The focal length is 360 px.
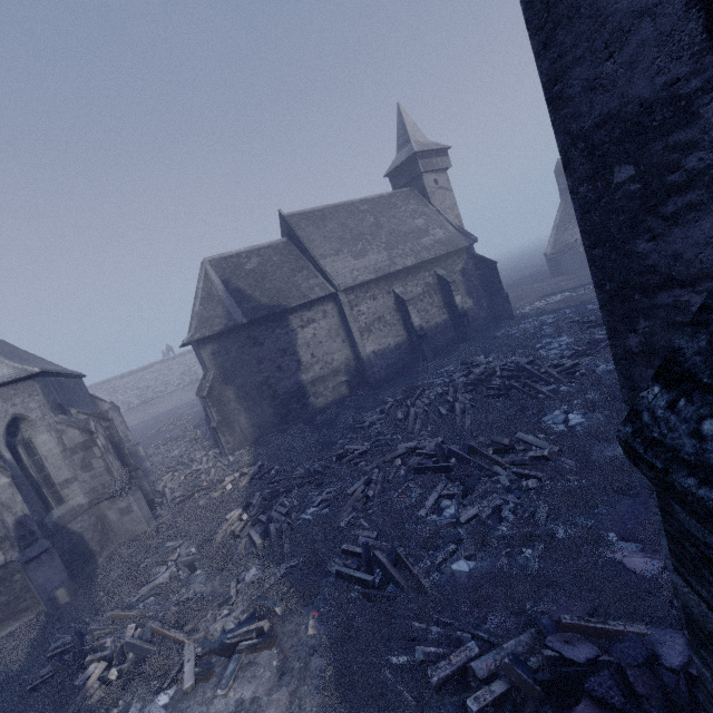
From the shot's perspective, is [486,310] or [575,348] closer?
[575,348]

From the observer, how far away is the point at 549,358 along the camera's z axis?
16859 mm

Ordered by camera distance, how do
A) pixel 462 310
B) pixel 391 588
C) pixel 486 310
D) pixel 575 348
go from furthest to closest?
pixel 486 310, pixel 462 310, pixel 575 348, pixel 391 588

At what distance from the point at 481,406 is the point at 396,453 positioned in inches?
153

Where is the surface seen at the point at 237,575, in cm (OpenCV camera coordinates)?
(-323, 595, 970)

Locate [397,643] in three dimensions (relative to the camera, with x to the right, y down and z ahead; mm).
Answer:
(714, 5036, 6258)

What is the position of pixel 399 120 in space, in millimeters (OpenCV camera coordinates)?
(3690, -20272, 30672)

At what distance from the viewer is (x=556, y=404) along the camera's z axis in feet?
39.5

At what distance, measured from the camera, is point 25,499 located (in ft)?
38.4

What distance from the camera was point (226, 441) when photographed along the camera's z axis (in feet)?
68.6

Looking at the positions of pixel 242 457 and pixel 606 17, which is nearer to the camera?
pixel 606 17

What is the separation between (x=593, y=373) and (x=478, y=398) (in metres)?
4.30

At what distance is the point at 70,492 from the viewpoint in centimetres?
1327

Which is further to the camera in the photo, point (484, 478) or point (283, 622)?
point (484, 478)

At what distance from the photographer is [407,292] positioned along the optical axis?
24.5 m

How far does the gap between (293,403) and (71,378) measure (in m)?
11.8

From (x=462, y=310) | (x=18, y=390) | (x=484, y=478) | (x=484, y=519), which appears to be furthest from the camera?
(x=462, y=310)

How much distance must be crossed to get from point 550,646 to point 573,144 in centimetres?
632

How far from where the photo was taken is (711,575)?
1312 millimetres

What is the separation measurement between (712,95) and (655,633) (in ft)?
20.5

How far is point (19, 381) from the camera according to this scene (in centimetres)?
1267

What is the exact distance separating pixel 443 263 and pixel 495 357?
33.2 feet

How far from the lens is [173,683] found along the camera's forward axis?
7105 millimetres
